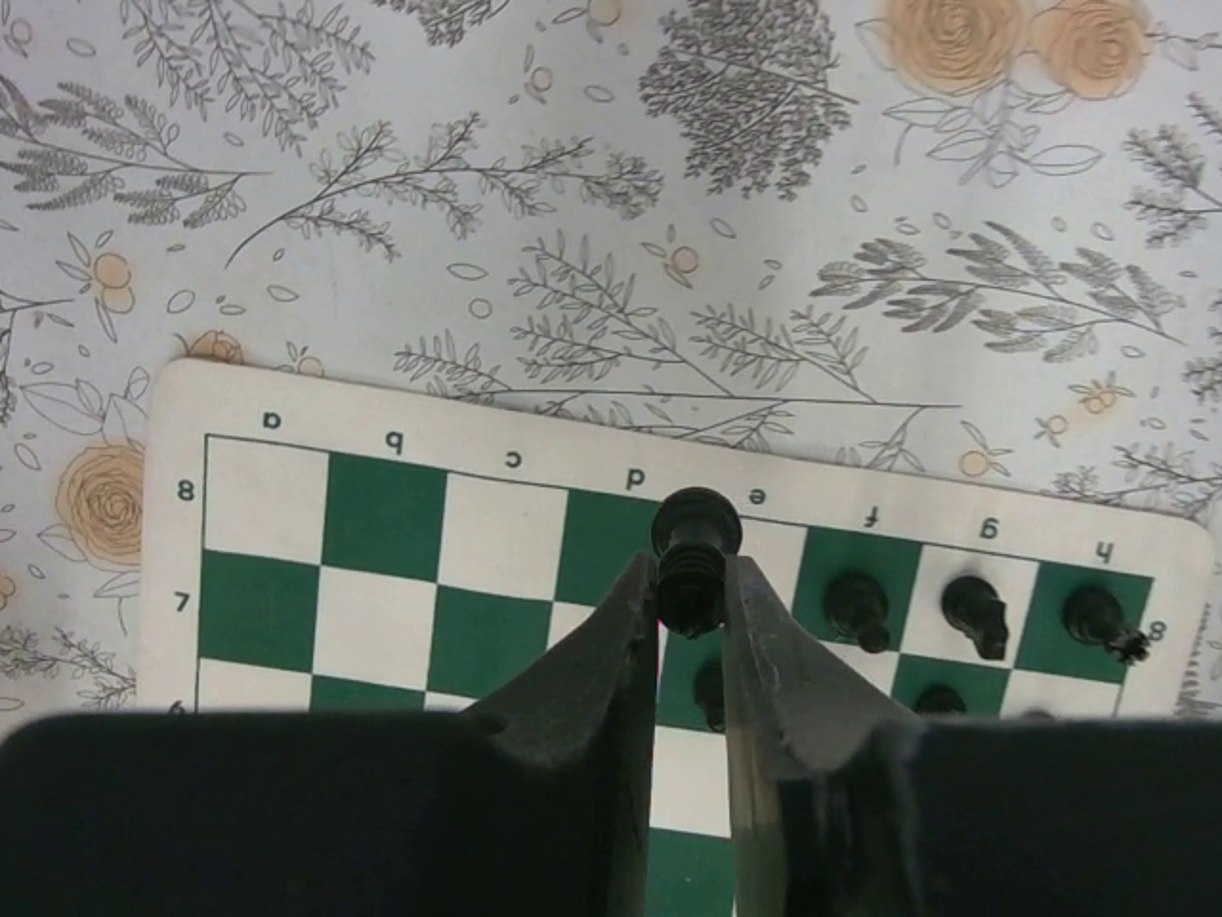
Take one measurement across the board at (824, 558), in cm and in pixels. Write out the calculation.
True span ~ 33.4 cm
Endpoints: (144, 534), (1208, 573)
Span in the image = sqrt((1208 - 144)**2 + (573 - 534)**2) = 1065 px
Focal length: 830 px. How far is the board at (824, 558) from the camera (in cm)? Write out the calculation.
Depth = focal length * true span / span in the image = 830 * 33.4 / 1065 = 26.0 cm
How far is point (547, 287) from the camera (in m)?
0.24
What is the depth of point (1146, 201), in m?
0.24
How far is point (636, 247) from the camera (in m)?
0.24
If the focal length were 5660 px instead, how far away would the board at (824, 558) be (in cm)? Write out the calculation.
Depth = focal length * true span / span in the image = 5660 * 33.4 / 1065 = 177.5 cm
